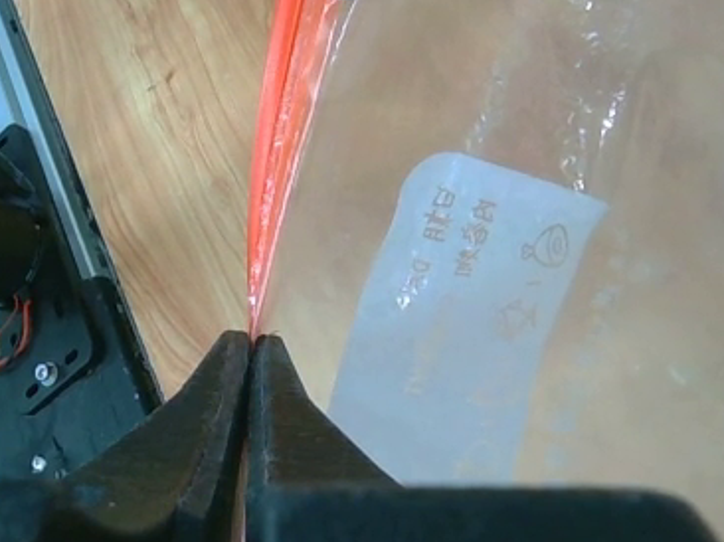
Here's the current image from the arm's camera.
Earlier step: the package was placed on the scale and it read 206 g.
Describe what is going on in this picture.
A dark gripper is pinching the red edge of a clear plastic bag above a wood-grain surface. The bag has a pale panel with printed characters and small food drawings. Part of a black mechanical assembly with screws and wires shows at the left.
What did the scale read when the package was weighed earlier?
206 g
I want to know how far the point at x=295, y=58 is from the bag at x=608, y=179.
approximately 8 inches
Which is farther away in this picture, the point at x=173, y=169 or the point at x=580, y=416?
the point at x=173, y=169
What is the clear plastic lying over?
A wood-grain surface
What's the camera's distance to the point at x=295, y=58?
approximately 6 inches
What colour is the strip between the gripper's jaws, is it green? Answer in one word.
Red
What's the depth to the bag at x=608, y=179?
approximately 13 inches
